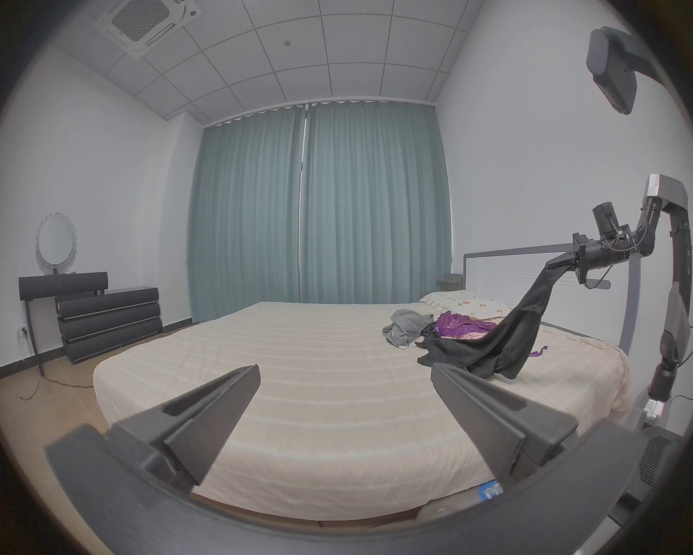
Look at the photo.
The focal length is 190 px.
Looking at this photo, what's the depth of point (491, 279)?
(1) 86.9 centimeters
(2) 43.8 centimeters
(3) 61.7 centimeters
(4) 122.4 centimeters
4
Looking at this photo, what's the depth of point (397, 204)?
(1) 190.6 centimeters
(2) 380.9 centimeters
1
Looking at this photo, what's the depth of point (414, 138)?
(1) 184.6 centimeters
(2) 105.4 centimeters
1
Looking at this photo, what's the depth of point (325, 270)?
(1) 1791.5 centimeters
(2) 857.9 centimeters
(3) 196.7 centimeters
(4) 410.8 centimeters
3
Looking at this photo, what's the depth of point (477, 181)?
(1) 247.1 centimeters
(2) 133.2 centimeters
2
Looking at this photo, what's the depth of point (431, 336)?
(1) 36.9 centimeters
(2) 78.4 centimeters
2
